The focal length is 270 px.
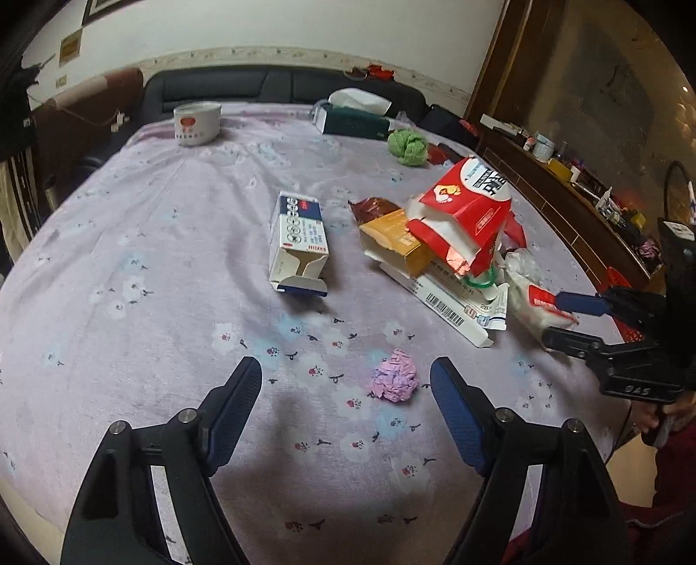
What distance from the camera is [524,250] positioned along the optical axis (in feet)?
0.827

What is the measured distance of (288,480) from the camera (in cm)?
11.0

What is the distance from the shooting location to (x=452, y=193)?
19.1 cm

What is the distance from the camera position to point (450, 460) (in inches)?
5.17

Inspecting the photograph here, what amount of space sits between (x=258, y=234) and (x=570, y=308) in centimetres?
29.8

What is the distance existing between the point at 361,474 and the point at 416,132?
535mm

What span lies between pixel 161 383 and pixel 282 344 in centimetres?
8.3

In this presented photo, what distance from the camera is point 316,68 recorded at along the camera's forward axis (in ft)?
3.864

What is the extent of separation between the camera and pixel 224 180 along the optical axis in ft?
0.912

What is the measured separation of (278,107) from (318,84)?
0.988 metres

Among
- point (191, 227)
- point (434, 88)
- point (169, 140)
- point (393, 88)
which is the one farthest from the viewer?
point (434, 88)

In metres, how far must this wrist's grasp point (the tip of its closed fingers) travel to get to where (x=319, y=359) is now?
0.038

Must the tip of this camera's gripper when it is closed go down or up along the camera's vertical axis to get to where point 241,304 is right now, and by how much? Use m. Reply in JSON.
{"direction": "up", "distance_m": 0.024}

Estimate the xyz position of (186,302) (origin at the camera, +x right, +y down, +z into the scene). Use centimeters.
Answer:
(-11.3, 0.9, 16.5)

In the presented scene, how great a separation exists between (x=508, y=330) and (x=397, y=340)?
4.86 inches

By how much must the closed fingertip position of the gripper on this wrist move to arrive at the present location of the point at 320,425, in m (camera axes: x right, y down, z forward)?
(-0.014, 0.041, 0.005)

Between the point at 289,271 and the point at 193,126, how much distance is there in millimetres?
345

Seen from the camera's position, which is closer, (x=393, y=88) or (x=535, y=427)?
(x=535, y=427)

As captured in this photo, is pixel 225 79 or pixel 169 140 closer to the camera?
pixel 169 140

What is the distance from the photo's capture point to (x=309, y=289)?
166 millimetres

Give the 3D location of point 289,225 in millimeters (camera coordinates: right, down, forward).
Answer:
(-41, -46, 185)

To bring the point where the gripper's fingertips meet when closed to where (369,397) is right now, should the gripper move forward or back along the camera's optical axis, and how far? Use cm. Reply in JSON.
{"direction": "forward", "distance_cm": 2.3}

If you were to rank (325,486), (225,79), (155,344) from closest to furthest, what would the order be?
1. (325,486)
2. (155,344)
3. (225,79)

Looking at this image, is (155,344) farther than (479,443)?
Yes

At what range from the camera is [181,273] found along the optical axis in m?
0.179

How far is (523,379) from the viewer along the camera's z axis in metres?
0.186

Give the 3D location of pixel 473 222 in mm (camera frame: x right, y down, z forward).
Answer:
(93, -49, 177)
